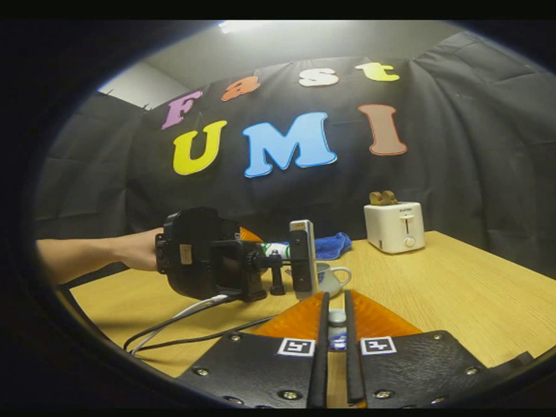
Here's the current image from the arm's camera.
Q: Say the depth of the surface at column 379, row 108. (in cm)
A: 63.7 cm.
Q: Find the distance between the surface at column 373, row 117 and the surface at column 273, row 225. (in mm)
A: 627 mm.
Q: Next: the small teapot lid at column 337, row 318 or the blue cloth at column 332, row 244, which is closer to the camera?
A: The small teapot lid.
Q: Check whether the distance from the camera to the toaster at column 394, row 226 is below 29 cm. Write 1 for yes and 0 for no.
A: 0
